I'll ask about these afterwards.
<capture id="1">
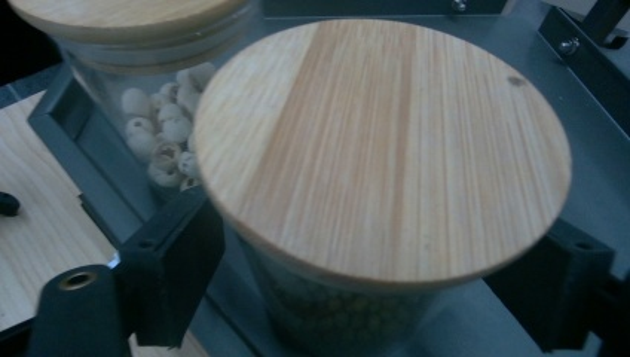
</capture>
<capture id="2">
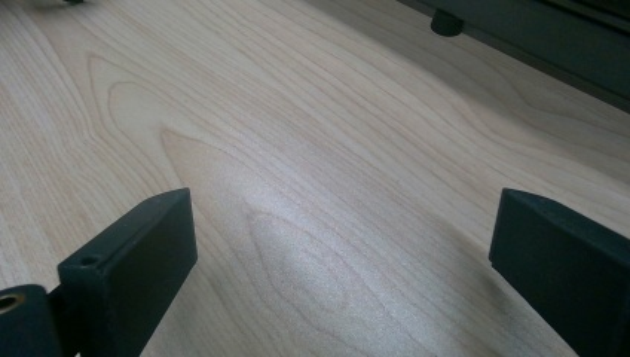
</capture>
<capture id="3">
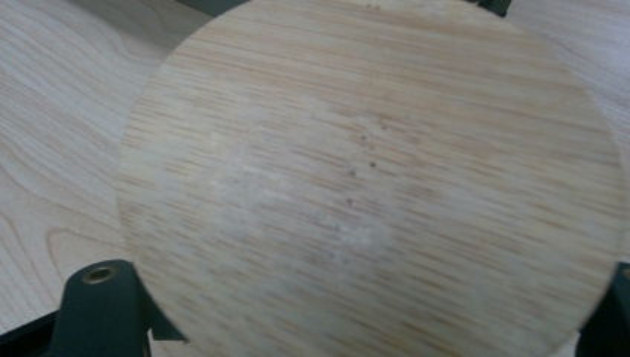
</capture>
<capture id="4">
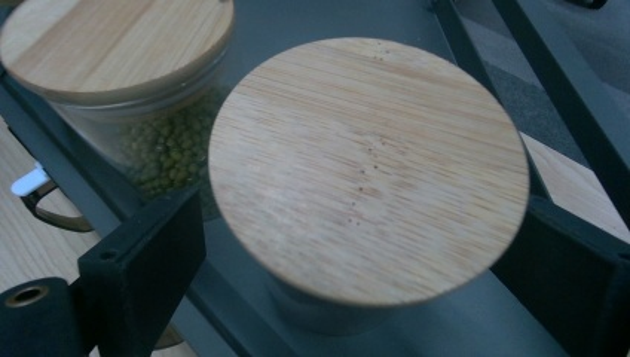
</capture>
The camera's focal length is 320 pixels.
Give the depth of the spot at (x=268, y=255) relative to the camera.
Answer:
Maybe 0.07m.
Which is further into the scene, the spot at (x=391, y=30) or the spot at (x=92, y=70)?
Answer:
The spot at (x=391, y=30), by depth.
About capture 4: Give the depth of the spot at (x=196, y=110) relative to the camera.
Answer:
0.11m.
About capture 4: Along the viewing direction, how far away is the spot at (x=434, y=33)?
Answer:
The camera is 0.27m from the spot at (x=434, y=33).
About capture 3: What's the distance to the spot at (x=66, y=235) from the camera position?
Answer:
Somewhere near 0.11m.
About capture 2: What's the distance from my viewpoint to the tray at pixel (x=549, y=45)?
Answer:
About 0.12m from the camera.
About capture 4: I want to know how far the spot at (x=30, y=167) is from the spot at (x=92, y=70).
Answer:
Estimated: 0.31m.
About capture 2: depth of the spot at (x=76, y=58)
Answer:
Its depth is about 0.14m.
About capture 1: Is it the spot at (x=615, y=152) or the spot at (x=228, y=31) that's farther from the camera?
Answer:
I'd go with the spot at (x=615, y=152).
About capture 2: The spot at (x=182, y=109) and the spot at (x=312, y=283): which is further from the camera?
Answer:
The spot at (x=182, y=109), by depth.
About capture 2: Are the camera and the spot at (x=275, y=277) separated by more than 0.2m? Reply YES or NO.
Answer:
NO
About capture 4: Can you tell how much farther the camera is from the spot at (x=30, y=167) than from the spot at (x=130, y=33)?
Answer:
The spot at (x=30, y=167) is farther by 0.21m.
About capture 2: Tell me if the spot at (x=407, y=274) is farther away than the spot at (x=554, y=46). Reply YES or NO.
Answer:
NO
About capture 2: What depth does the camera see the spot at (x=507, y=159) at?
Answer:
It's roughly 0.11m from the lens.
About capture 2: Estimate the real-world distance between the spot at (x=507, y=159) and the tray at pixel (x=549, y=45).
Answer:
Somewhere around 0.05m.
